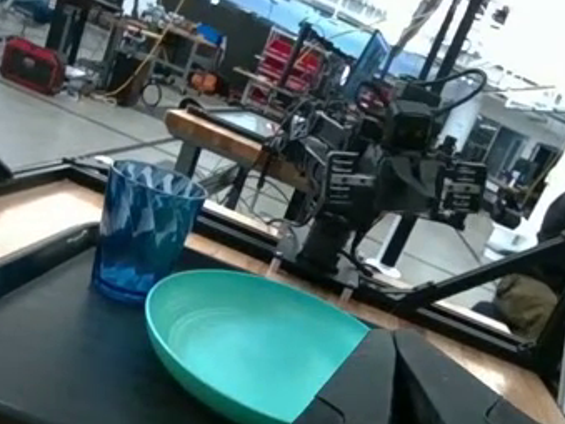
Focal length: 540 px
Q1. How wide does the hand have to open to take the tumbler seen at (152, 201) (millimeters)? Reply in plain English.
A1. The physical width of the tumbler seen at (152, 201) comes out to 73 millimeters.

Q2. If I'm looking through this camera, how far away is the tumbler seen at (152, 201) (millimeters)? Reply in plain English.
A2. The tumbler seen at (152, 201) has a depth from the camera of 462 millimeters.

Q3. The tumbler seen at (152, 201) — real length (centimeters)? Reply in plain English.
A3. At full length, the tumbler seen at (152, 201) measures close to 13.1 centimeters.

